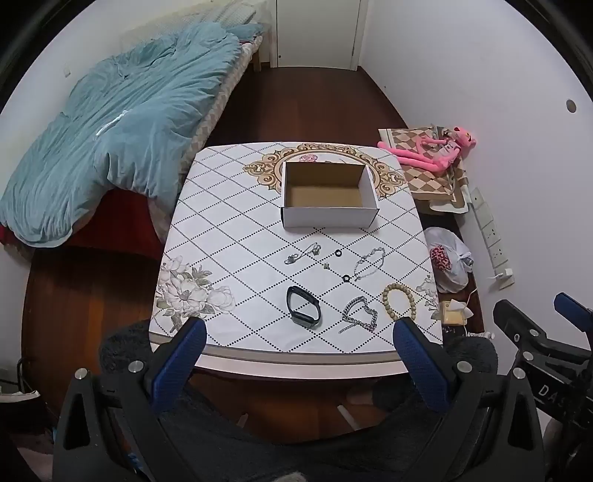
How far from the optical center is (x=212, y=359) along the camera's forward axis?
34.5cm

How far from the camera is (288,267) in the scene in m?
0.42

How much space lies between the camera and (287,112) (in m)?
1.38

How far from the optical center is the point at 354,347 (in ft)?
1.19

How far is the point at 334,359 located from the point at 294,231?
10.05 inches

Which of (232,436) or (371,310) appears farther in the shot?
(371,310)

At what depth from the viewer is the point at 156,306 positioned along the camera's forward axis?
376 mm

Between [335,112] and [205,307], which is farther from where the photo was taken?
[335,112]

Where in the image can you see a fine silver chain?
(367, 263)

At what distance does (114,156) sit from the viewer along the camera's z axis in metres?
0.36

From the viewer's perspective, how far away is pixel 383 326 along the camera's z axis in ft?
1.24

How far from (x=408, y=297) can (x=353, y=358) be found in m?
0.16

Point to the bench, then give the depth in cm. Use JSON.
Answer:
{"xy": [229, 207], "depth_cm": 47.8}

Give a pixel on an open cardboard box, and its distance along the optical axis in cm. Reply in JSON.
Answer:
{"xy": [330, 218], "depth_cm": 42.8}

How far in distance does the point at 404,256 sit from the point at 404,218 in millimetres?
97

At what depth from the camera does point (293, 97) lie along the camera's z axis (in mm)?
1493

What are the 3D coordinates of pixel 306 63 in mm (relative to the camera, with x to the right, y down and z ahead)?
(92, -2016, 1812)

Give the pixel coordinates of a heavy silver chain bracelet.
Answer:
(360, 315)

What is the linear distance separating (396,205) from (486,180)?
2.019 ft

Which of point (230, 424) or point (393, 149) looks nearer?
point (230, 424)

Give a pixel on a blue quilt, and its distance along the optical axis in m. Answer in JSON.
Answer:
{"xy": [122, 125], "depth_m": 0.377}

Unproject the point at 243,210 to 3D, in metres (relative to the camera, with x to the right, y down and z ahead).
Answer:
(-0.118, -0.091, 0.476)

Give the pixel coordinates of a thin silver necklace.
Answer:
[302,253]
